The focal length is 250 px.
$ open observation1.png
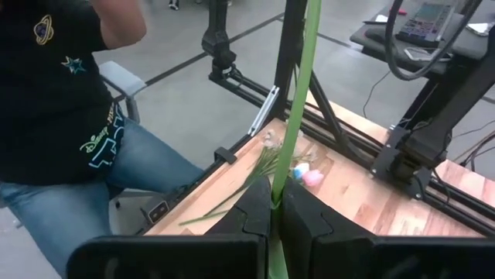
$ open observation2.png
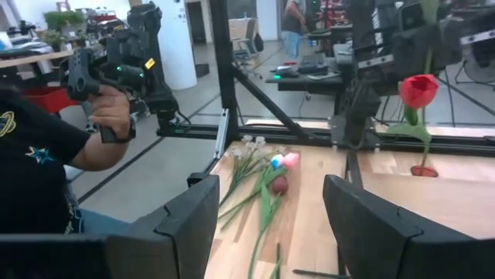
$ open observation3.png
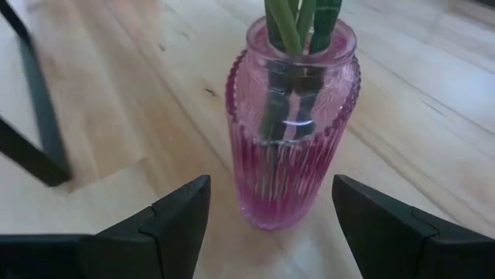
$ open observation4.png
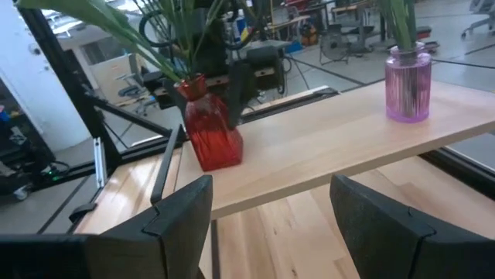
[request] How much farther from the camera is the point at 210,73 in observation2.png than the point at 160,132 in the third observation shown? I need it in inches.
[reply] 212.8
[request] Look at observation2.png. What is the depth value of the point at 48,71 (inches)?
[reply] 116.6
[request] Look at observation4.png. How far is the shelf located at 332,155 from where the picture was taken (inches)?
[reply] 10.7
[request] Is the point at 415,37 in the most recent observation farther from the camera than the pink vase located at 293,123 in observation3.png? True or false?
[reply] true
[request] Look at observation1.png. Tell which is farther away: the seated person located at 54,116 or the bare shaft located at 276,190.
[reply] seated person
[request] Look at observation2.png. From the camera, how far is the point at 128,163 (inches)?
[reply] 96.0
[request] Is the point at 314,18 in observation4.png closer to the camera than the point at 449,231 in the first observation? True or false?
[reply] false
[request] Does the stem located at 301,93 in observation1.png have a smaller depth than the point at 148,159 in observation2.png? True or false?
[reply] true
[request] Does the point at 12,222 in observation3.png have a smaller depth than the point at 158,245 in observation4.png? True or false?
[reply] false
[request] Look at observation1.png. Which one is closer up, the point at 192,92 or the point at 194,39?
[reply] point at 192,92
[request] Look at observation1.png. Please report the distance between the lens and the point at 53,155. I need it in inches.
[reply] 27.0
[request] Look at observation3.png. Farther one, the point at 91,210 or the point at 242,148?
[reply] point at 91,210
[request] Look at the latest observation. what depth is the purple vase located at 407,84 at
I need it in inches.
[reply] 10.9
